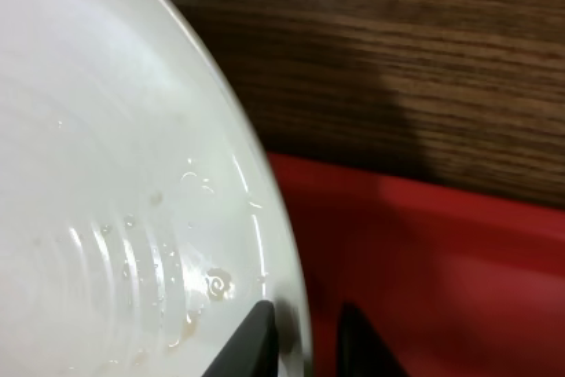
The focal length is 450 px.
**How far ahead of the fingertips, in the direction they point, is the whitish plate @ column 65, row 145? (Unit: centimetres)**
2.7 cm

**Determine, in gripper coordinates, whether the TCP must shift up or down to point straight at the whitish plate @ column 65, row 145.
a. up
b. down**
a. up

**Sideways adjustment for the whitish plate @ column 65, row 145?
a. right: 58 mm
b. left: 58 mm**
b. left: 58 mm

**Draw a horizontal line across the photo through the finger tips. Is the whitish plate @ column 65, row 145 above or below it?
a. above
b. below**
a. above

